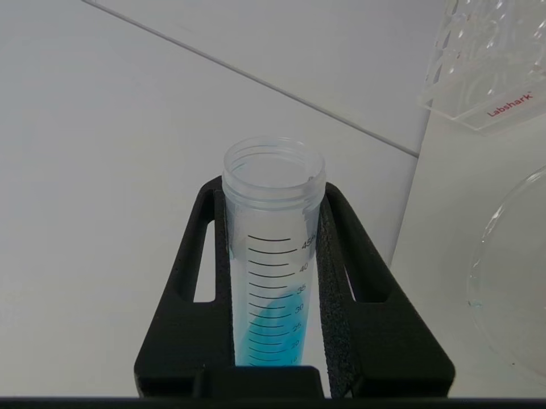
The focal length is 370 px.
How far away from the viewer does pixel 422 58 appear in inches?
18.91

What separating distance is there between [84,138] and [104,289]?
0.14 metres

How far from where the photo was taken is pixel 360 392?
0.07 m

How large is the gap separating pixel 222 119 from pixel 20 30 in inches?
8.38

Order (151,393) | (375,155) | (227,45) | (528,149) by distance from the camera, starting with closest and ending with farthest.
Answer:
(151,393), (528,149), (227,45), (375,155)

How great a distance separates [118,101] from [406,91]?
0.34 metres

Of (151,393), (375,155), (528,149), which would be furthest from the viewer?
(375,155)

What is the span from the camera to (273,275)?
0.397ft

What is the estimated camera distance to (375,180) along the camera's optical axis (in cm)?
42.8

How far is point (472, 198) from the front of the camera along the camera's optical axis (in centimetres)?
34.9

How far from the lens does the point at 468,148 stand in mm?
378

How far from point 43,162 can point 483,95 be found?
38.5 centimetres

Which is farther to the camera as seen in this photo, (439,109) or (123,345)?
(439,109)

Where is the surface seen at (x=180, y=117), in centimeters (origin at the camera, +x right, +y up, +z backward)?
(-9.5, 8.9, -36.7)

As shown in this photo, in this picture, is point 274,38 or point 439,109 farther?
point 274,38

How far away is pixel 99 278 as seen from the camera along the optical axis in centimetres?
31.6

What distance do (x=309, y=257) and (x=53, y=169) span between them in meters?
0.29

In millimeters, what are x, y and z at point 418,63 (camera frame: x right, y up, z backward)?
(181, 178, -477)

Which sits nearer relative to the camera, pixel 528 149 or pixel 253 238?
pixel 253 238

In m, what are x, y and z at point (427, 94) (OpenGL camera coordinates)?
(0.135, 0.097, -0.337)

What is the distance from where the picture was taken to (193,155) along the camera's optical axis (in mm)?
364

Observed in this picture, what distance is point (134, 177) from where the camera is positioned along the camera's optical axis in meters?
0.34

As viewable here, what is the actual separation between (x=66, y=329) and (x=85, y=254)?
0.216 feet
